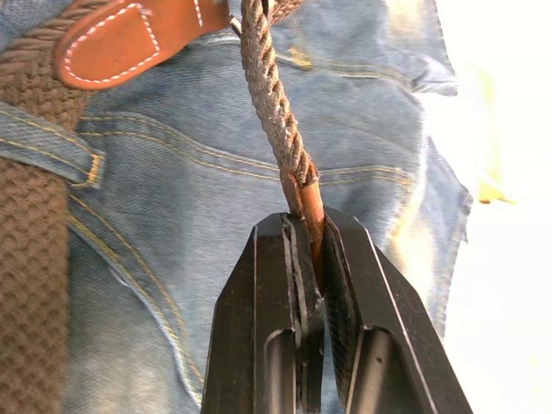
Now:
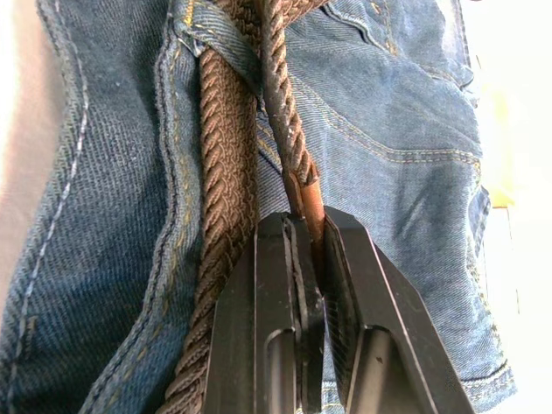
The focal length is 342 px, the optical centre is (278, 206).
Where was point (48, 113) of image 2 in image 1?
out of view
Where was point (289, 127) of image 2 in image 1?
moved
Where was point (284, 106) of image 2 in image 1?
moved
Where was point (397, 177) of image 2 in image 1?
hidden
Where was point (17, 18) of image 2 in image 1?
out of view
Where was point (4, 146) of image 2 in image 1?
out of view
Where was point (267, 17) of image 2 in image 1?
moved
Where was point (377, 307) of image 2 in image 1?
on the gripper
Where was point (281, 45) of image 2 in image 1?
moved
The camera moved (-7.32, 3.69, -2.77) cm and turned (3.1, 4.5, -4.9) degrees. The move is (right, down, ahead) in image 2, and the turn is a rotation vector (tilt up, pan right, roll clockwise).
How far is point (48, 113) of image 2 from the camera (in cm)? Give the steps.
Match in image 1: out of view, so can't triangulate
Depth by eye ~ 9.5 cm
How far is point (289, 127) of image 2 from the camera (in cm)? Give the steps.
Match in image 1: it moved, so can't triangulate
Depth by eye ~ 8.2 cm
